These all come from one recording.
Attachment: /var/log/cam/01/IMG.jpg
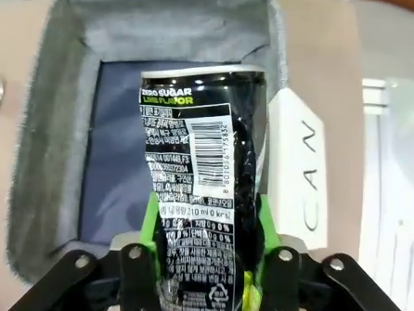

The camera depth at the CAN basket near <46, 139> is 311 mm.
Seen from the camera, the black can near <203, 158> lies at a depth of 120 mm.
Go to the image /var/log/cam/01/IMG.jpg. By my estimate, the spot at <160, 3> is 307 mm from the camera.
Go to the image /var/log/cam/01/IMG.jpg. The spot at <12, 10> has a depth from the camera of 425 mm.
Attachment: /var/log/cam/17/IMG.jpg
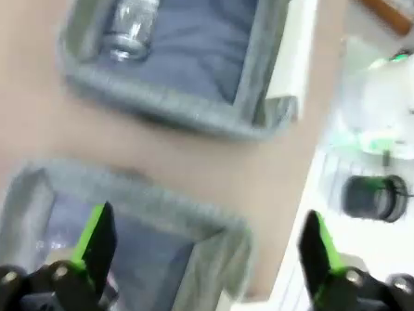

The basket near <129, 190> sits 265 mm from the camera.
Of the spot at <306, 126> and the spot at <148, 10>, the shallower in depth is the spot at <148, 10>.
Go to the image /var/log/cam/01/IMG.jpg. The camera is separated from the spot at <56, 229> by 322 mm.
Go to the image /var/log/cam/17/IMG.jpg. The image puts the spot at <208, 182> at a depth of 383 mm.
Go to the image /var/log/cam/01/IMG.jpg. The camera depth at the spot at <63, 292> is 94 mm.
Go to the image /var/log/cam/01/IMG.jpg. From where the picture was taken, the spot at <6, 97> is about 385 mm away.
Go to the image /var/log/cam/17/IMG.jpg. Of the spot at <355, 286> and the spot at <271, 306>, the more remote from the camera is the spot at <271, 306>.
